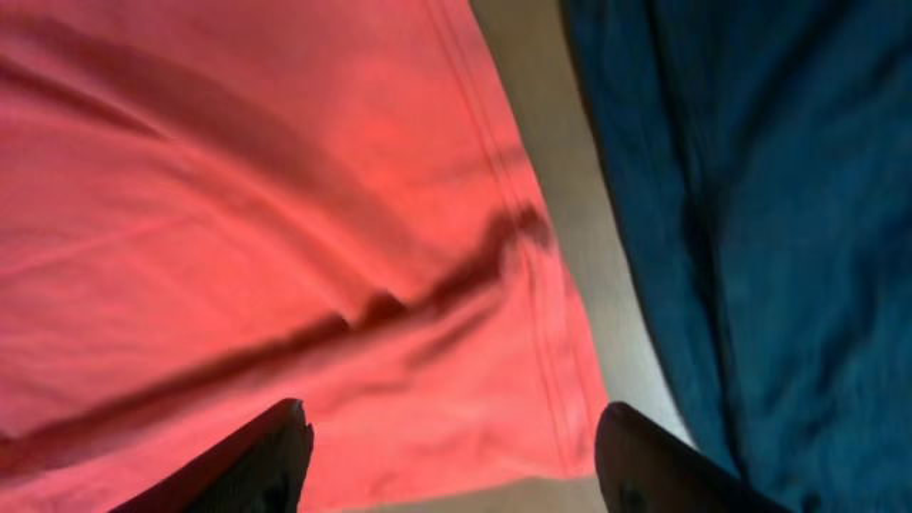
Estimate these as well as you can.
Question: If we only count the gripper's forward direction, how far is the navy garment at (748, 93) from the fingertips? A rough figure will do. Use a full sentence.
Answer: In the pointing direction, the distance still to close between the jaws and the navy garment at (748, 93) is 0.14m.

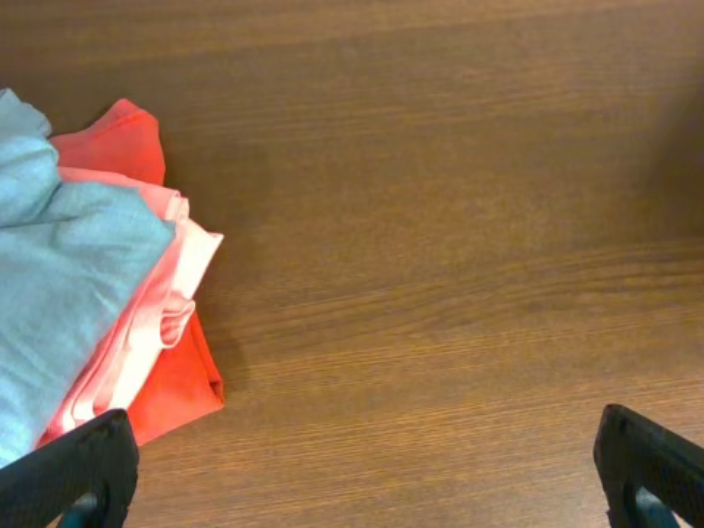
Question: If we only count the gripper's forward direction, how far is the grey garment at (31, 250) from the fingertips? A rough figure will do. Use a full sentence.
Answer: In the pointing direction, the distance still to close between the jaws and the grey garment at (31, 250) is 0.15m.

